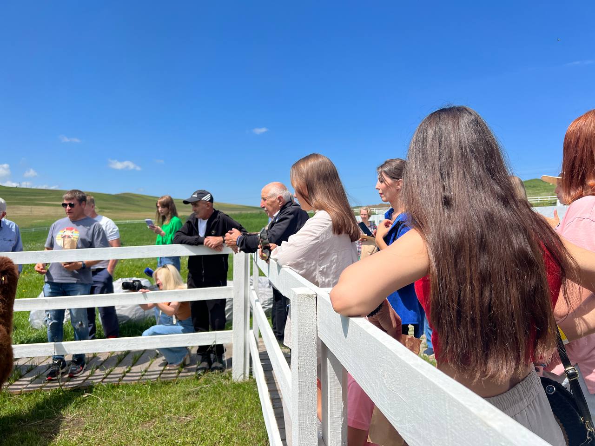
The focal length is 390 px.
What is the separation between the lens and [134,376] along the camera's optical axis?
171 inches

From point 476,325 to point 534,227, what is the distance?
337 millimetres

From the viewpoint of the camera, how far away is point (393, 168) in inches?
138

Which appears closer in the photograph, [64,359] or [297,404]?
[297,404]

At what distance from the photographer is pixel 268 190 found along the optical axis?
354 cm

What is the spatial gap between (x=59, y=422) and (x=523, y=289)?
3.89 m

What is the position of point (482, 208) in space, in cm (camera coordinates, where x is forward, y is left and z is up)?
(105, -50, 4)

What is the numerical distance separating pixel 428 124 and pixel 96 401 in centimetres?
396

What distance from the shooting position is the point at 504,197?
1.09 meters

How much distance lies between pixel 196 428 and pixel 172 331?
147 centimetres

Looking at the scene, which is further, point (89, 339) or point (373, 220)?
point (373, 220)

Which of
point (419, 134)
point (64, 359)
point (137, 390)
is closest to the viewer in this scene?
point (419, 134)

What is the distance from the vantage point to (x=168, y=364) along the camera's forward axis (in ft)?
15.0

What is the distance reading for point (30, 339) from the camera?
562 centimetres

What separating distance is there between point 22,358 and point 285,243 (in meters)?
4.53

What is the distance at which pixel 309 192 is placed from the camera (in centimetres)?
262

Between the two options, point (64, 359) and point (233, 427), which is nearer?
point (233, 427)

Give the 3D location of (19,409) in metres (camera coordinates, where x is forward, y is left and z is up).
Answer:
(3.60, 2.55, -1.71)

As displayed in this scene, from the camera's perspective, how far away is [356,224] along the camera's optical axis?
8.58ft

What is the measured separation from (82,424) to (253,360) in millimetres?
1525

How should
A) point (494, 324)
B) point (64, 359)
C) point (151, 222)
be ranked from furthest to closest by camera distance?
point (151, 222)
point (64, 359)
point (494, 324)

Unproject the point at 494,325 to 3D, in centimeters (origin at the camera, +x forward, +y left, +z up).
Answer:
(103, -52, -27)

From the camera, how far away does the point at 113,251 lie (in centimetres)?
405
